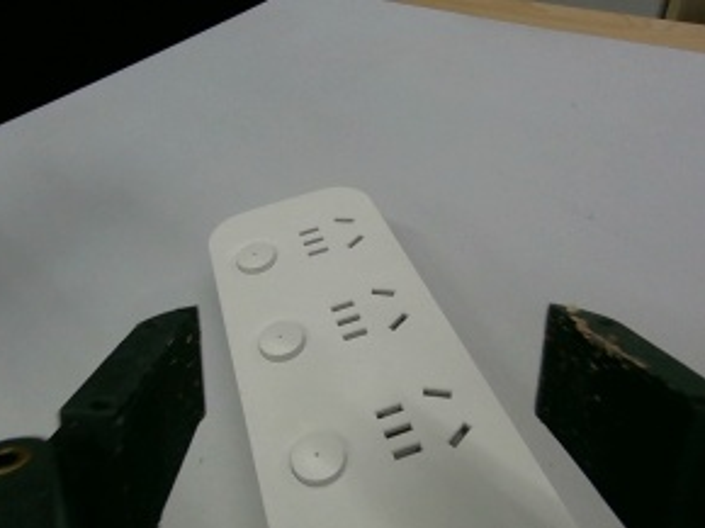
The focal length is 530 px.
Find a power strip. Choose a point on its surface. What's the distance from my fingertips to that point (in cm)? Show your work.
Where the fingertips would meet: at (369, 322), depth ≈ 11.2 cm
Power strip: at (409, 492), depth ≈ 12.9 cm
Ahead = object depth - fingertip depth = 12.9 - 11.2 = 1.7 cm
Right of the fingertips ≈ 1.1 cm
Down from the fingertips ≈ 4.2 cm
Total distance = √(ahead² + right² + down²) = √(1.7² + 1.1² + 4.2²) = 4.7 cm
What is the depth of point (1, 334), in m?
0.235
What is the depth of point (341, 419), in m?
0.145
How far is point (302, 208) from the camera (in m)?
0.214
